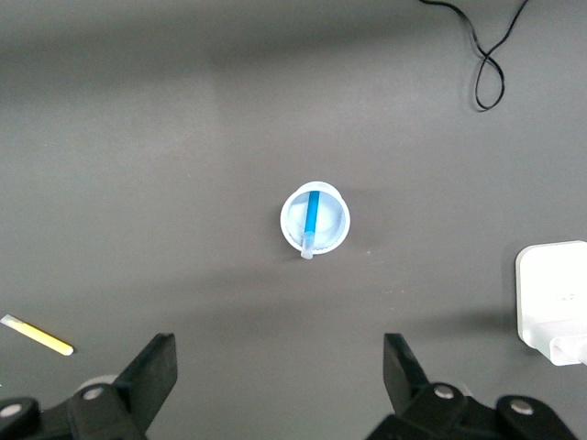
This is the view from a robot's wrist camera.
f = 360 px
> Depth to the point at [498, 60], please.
508 millimetres
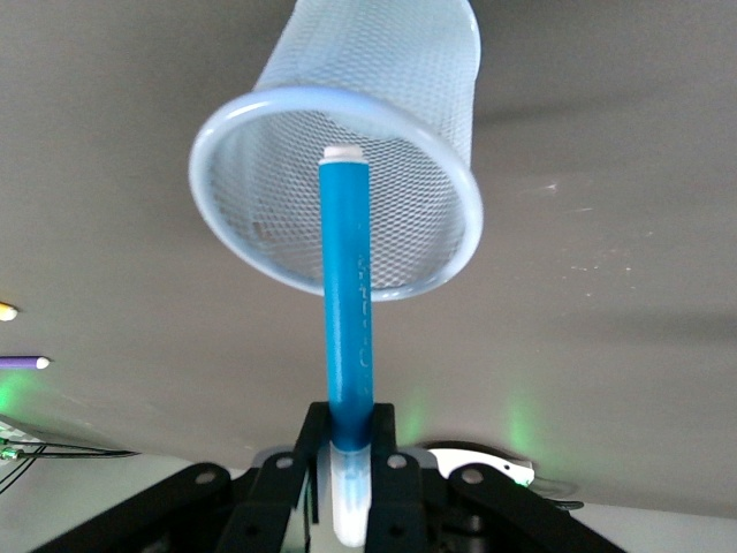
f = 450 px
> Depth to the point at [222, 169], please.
137 millimetres
